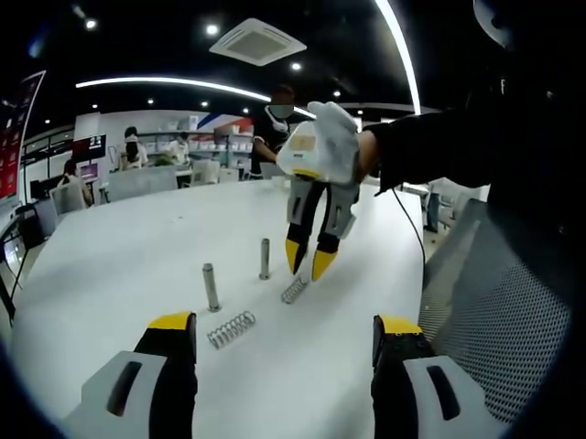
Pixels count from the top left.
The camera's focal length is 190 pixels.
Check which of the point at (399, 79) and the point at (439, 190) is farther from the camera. point at (439, 190)
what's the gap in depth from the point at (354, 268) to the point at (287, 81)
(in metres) 2.95
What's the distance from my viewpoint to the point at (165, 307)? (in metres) 0.18
